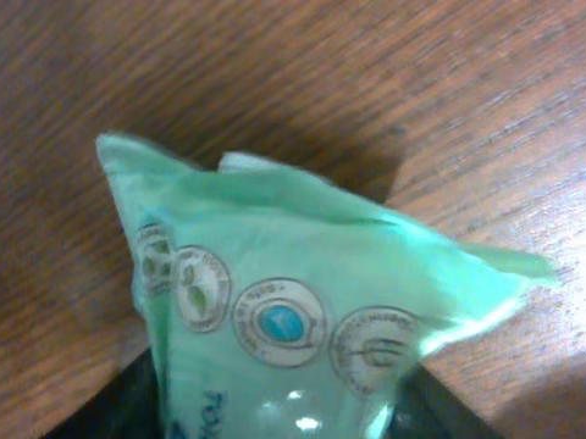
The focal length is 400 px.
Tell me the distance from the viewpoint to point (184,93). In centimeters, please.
approx. 8.5 centimeters
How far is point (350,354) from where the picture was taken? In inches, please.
approx. 2.6 inches
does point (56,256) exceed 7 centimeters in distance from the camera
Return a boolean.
true
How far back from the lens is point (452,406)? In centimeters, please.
approx. 6.6 centimeters
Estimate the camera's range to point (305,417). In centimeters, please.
approx. 6.7 centimeters
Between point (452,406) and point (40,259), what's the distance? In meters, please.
approx. 0.105 meters
